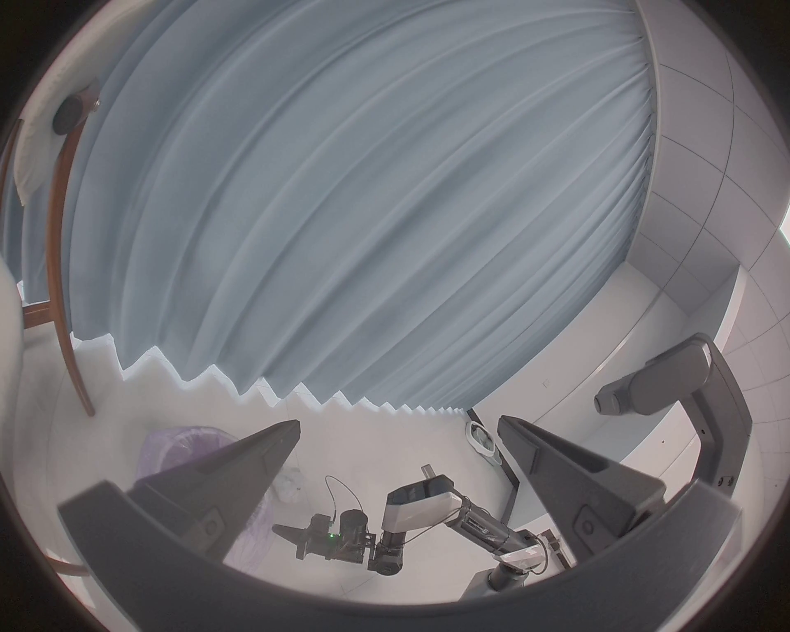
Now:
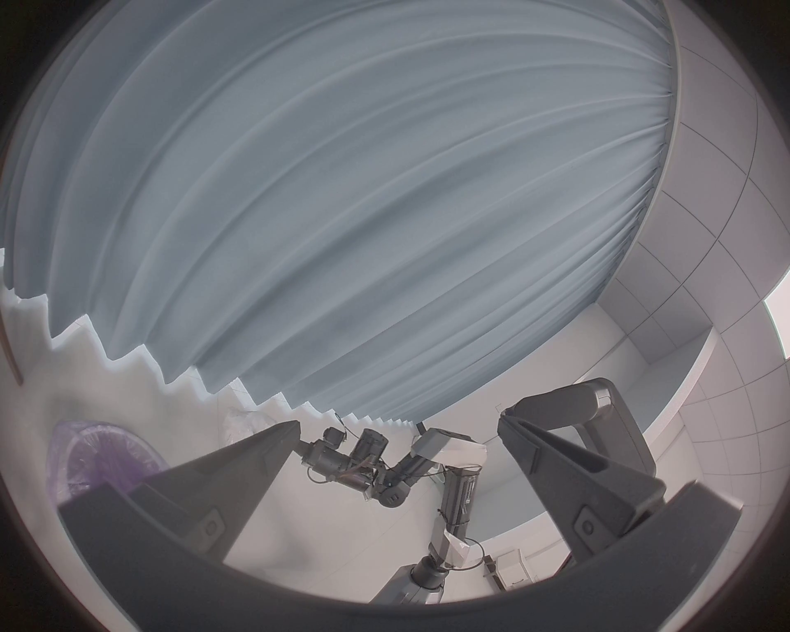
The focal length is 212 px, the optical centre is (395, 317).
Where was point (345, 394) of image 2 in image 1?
[397, 385]
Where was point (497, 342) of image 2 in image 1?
[533, 315]
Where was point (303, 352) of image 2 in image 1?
[358, 348]
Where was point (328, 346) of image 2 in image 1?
[380, 338]
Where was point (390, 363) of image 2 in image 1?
[436, 349]
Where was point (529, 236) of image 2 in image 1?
[541, 208]
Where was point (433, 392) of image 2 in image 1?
[479, 375]
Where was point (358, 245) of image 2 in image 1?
[394, 245]
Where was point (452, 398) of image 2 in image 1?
[499, 379]
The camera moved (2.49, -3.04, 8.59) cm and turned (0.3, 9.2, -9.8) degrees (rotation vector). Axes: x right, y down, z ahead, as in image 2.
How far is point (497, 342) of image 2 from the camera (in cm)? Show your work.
Match in image 1: (533, 315)
Lens distortion: too large to triangulate
Estimated depth ≈ 134.7 cm
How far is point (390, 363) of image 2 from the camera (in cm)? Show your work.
Match in image 1: (436, 349)
Lens distortion: small
Without the rotation = (436, 349) rotated by (-0.3, -9.2, 9.8) degrees = (396, 353)
Parallax in y = 353 − 363 = -10 px
Pixels from centre = 353 − 317 = 36 px
Depth = (focal length × move down − pixels from centre × move ahead) / parallax = (212 × (-3.04) − 36 × 8.59) / (-10) = (-644.48 − 309.24) / (-10) = -953.72 / (-10) = 95.4 cm
